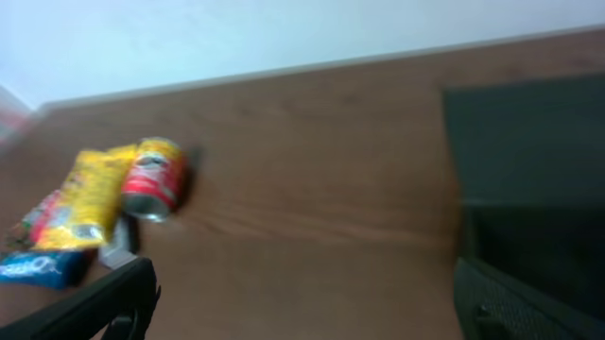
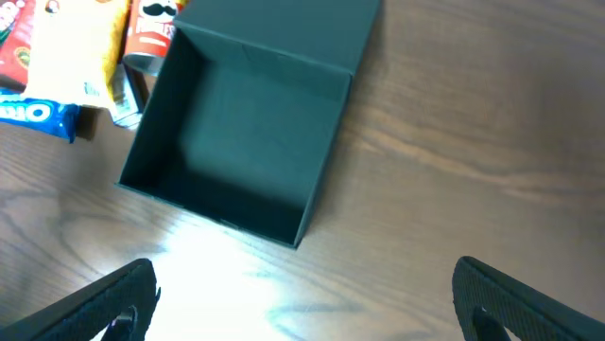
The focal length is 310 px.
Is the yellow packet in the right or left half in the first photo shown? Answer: left
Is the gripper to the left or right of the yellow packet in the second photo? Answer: right
